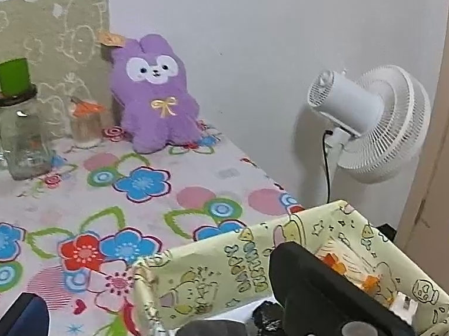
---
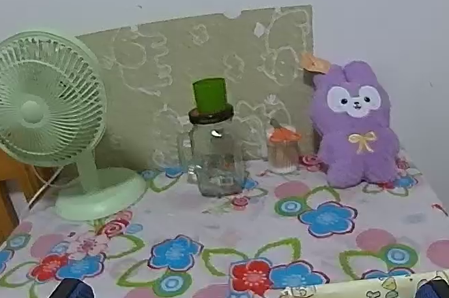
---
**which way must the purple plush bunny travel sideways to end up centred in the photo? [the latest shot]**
left

